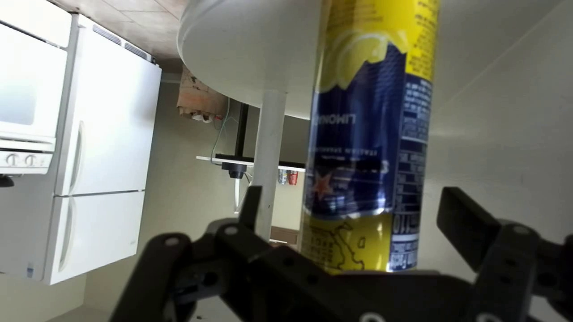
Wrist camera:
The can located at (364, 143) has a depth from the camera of 13.6 centimetres.
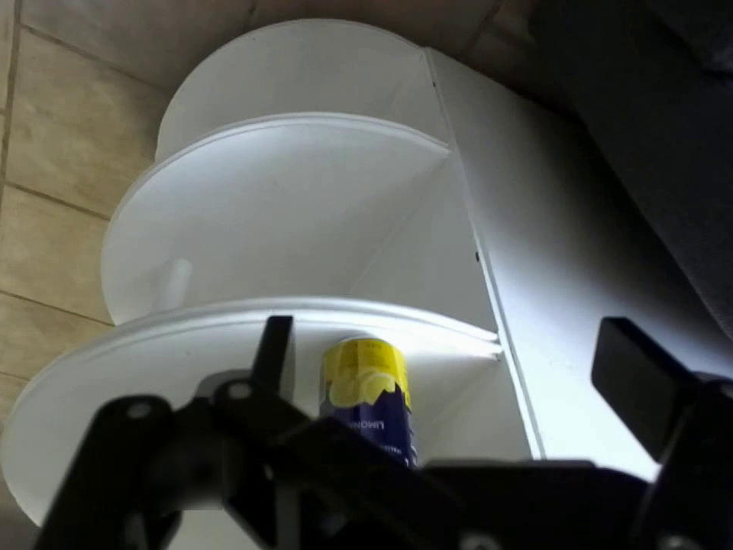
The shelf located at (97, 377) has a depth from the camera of 39.0 centimetres.
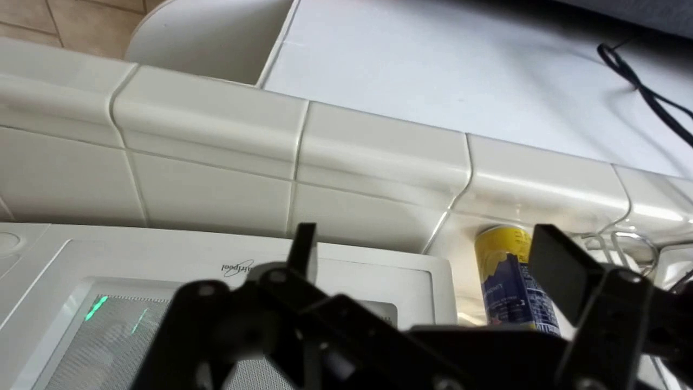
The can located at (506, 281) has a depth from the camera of 35.2 centimetres.
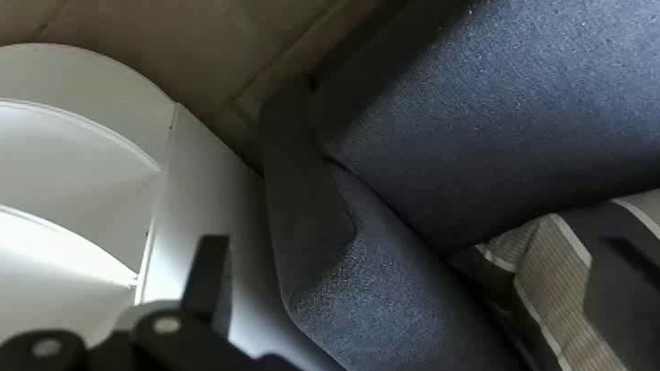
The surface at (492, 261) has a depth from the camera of 83.0 centimetres.
